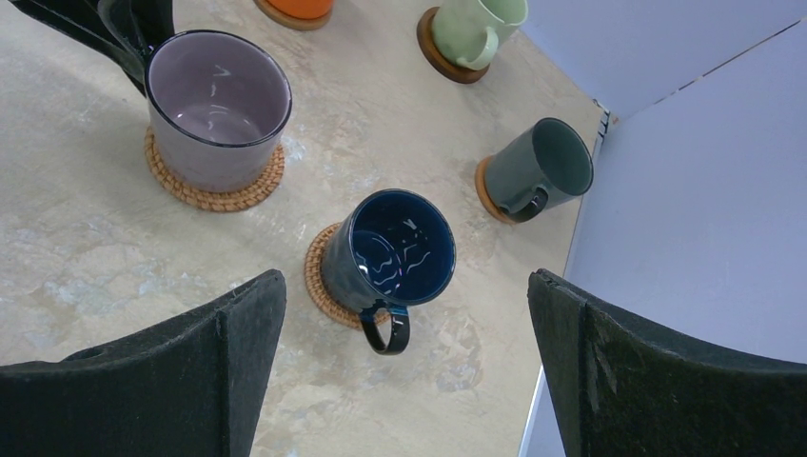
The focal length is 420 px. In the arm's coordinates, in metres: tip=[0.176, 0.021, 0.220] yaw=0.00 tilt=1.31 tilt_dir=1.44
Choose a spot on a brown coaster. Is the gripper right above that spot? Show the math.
Brown coaster: at (220, 202)
Spot straight below the gripper: (286, 345)
Error right in the image: about -0.066 m
Error up in the image: about 0.107 m
Image right, in the arm's axes = (cos(yaw), sin(yaw)) = (cos(0.00), sin(0.00)) = (1.000, 0.000)
Image up, in the arm's axes = (-sin(yaw), cos(yaw)) = (0.000, 1.000)
Move = error right * image right + error up * image up = -0.066 * (1.000, 0.000) + 0.107 * (0.000, 1.000) = (-0.066, 0.107) m
Goal = tip + move = (0.176, 0.021) + (-0.066, 0.107) = (0.110, 0.128) m
Length of the move = sqrt((-0.066)^2 + 0.107^2) = 0.126 m
Lined up (within 0.02 m)? 0.126 >= 0.02, so no
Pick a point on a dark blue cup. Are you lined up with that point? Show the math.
Dark blue cup: at (390, 251)
Spot straight below the gripper: (286, 345)
Error right in the image: about 0.081 m
Error up in the image: about 0.087 m
Image right, in the arm's axes = (cos(yaw), sin(yaw)) = (cos(0.00), sin(0.00)) = (1.000, 0.000)
Image up, in the arm's axes = (-sin(yaw), cos(yaw)) = (0.000, 1.000)
Move = error right * image right + error up * image up = 0.081 * (1.000, 0.000) + 0.087 * (0.000, 1.000) = (0.081, 0.087) m
Goal = tip + move = (0.176, 0.021) + (0.081, 0.087) = (0.257, 0.108) m
Length of the move = sqrt(0.081^2 + 0.087^2) = 0.119 m
Lined up (within 0.02 m)? 0.119 >= 0.02, so no
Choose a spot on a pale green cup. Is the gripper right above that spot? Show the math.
Pale green cup: at (475, 24)
Spot straight below the gripper: (286, 345)
Error right in the image: about 0.151 m
Error up in the image: about 0.346 m
Image right, in the arm's axes = (cos(yaw), sin(yaw)) = (cos(0.00), sin(0.00)) = (1.000, 0.000)
Image up, in the arm's axes = (-sin(yaw), cos(yaw)) = (0.000, 1.000)
Move = error right * image right + error up * image up = 0.151 * (1.000, 0.000) + 0.346 * (0.000, 1.000) = (0.151, 0.346) m
Goal = tip + move = (0.176, 0.021) + (0.151, 0.346) = (0.327, 0.367) m
Length of the move = sqrt(0.151^2 + 0.346^2) = 0.378 m
Lined up (within 0.02 m)? 0.378 >= 0.02, so no
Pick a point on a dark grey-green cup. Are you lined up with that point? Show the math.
Dark grey-green cup: at (539, 173)
Spot straight below the gripper: (286, 345)
Error right in the image: about 0.210 m
Error up in the image: about 0.168 m
Image right, in the arm's axes = (cos(yaw), sin(yaw)) = (cos(0.00), sin(0.00)) = (1.000, 0.000)
Image up, in the arm's axes = (-sin(yaw), cos(yaw)) = (0.000, 1.000)
Move = error right * image right + error up * image up = 0.210 * (1.000, 0.000) + 0.168 * (0.000, 1.000) = (0.210, 0.168) m
Goal = tip + move = (0.176, 0.021) + (0.210, 0.168) = (0.386, 0.189) m
Length of the move = sqrt(0.210^2 + 0.168^2) = 0.269 m
Lined up (within 0.02 m)? 0.269 >= 0.02, so no
